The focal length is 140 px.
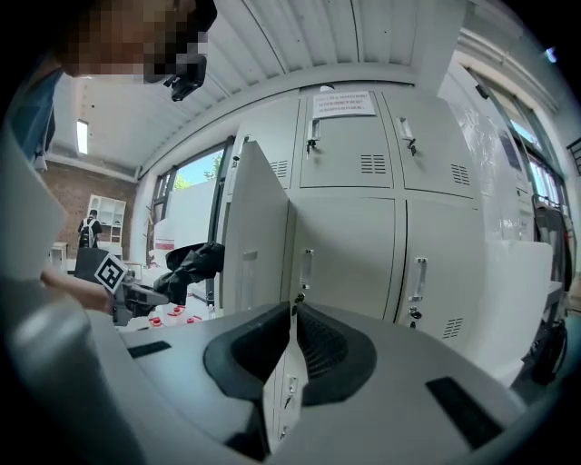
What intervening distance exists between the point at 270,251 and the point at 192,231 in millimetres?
2154

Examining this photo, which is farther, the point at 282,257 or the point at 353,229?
the point at 282,257

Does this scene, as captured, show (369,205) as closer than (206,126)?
Yes

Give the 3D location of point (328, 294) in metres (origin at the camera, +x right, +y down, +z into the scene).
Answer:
(0.103, 0.178, 0.365)

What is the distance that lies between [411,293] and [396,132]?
0.503 metres

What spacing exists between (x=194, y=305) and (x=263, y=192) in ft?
6.546

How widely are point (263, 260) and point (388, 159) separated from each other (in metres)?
0.453

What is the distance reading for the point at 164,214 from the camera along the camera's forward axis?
2.334 metres

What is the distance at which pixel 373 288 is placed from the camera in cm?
32.7

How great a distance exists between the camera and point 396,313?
0.295 meters

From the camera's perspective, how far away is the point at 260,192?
21.4cm

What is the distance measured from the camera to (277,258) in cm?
34.8

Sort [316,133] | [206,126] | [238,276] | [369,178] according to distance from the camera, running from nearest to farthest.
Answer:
[238,276]
[369,178]
[316,133]
[206,126]

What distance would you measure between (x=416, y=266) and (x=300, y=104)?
0.726 meters

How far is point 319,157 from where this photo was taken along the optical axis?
16.31 inches

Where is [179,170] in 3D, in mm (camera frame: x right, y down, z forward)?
(-2487, -1375, 2383)

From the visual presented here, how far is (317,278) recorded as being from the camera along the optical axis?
38.0cm

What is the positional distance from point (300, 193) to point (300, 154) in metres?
0.147

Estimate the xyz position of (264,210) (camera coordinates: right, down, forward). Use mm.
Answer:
(-49, -40, 241)

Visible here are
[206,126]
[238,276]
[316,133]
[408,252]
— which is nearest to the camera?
[238,276]

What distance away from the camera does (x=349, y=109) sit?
38.7 cm

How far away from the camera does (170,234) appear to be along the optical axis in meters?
1.230

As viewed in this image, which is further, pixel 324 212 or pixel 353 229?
pixel 324 212
